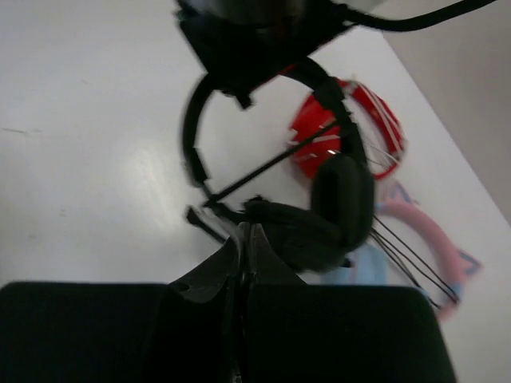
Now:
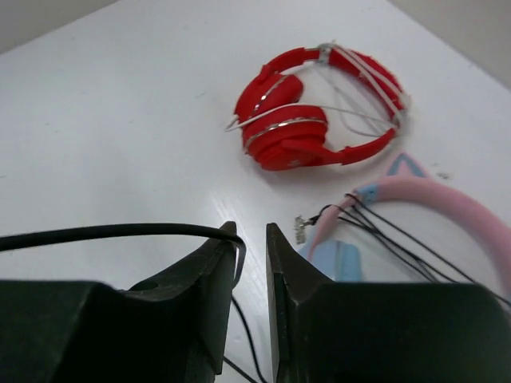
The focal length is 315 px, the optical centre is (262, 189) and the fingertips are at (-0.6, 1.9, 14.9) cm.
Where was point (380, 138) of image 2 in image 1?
[390, 170]
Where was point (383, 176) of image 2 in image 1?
[386, 196]
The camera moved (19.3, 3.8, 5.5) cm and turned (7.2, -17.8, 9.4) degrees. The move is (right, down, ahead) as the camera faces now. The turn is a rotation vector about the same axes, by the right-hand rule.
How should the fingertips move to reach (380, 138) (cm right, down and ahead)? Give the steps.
Match in image 1: (390, 170)
Lens distortion: small
Corrected for the turn = (390, 170) rotated by (-7.2, 17.8, -9.4) degrees = (521, 176)
Shift in x = 521 - 380 = 141 px
Pixels from centre = 521 - 262 = 259 px
Depth = (focal length * move right - pixels from centre * move ahead) / shift = (315 * 19.3 - 259 * 5.5) / 141 = (6079.5 - 1424.5) / 141 = 4655 / 141 = 33.0 cm
Right of the camera = (x - centre x) * depth / focal length = (380 - 262) * 33.0 / 315 = 12.4 cm
Down from the camera = (y - centre y) * depth / focal length = (138 - 189) * 33.0 / 315 = -5.3 cm
Offset = (right, down, depth) - fingertips = (12.4, -5.3, 33.0) - (-0.6, 1.9, 14.9) = (13.0, -7.2, 18.1) cm
Between the fingers? no
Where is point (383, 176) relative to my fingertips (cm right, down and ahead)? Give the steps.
Match in image 1: (386, 196)
Lens distortion: small
Corrected for the turn = (386, 196) rotated by (-7.2, 17.8, -9.4) degrees = (524, 208)
Shift in x = 524 - 383 = 141 px
Pixels from centre = 524 - 262 = 262 px
Depth = (focal length * move right - pixels from centre * move ahead) / shift = (315 * 19.3 - 262 * 5.5) / 141 = (6079.5 - 1441) / 141 = 4638.5 / 141 = 32.9 cm
Right of the camera = (x - centre x) * depth / focal length = (383 - 262) * 32.9 / 315 = 12.6 cm
Down from the camera = (y - centre y) * depth / focal length = (176 - 189) * 32.9 / 315 = -1.4 cm
Offset = (right, down, depth) - fingertips = (12.6, -1.4, 32.9) - (-0.6, 1.9, 14.9) = (13.2, -3.3, 18.0) cm
Between the fingers? no
